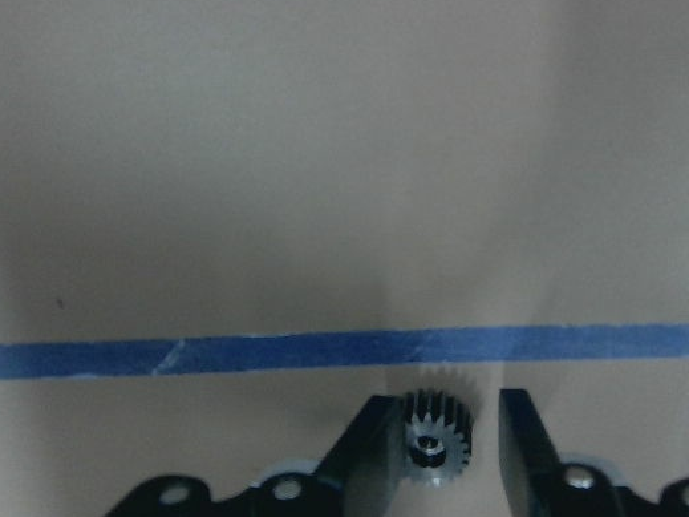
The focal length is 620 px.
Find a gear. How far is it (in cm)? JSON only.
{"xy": [437, 421], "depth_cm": 15.5}
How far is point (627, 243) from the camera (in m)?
0.150
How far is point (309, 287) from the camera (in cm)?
15.0
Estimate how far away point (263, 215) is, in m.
0.145
